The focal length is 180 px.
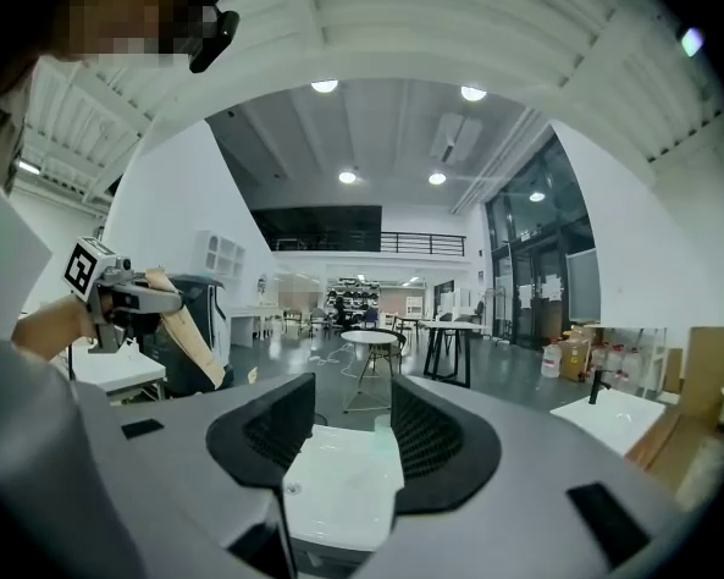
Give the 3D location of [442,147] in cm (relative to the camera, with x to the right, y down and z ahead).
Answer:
(226.3, -390.9, 406.3)

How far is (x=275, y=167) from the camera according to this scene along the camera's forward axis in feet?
19.354

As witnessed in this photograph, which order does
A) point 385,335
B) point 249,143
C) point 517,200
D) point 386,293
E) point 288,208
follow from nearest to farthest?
point 385,335 < point 517,200 < point 249,143 < point 288,208 < point 386,293

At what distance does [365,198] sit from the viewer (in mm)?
6658

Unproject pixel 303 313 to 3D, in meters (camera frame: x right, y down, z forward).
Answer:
(-1.788, 0.736, 5.429)

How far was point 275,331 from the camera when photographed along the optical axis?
16.097 ft

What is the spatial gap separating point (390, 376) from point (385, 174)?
272.33 inches

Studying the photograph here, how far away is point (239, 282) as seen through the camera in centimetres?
321.3

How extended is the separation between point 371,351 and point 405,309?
891.5cm

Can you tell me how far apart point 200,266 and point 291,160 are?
5769mm

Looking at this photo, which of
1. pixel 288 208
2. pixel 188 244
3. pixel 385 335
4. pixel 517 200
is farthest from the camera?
pixel 288 208

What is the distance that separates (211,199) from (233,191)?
0.664 metres

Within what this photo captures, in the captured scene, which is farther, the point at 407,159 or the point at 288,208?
the point at 288,208

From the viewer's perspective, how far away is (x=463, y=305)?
20.301 ft

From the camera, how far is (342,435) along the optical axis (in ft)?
1.854

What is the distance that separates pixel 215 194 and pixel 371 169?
556.2 centimetres

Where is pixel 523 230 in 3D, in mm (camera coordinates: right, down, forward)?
(4315, -1540, 3865)

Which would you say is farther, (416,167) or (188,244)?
(416,167)

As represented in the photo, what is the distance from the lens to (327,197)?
6.651m

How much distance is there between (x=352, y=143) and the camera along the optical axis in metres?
5.053

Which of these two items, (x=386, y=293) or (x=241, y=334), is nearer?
(x=241, y=334)

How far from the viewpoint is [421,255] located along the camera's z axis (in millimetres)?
6319

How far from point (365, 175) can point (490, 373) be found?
7.322 meters
